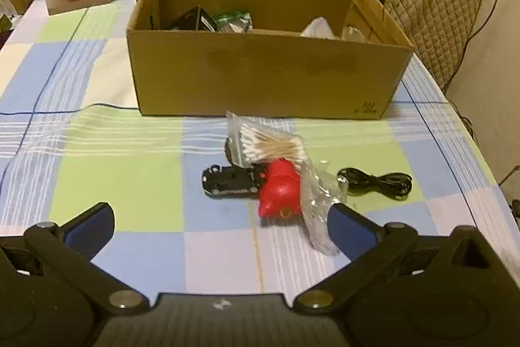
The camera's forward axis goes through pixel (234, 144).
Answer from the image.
Prompt: With the camera at the origin and axes x right, y down, z forward, what are the coordinates of the black toy car in inches?
Response: (0.3, 2.2, 13.2)

Prompt: What would the coordinates of the red toy be in the camera's reference frame (x right, y down, z forward), in inches?
Response: (2.1, 2.5, 11.8)

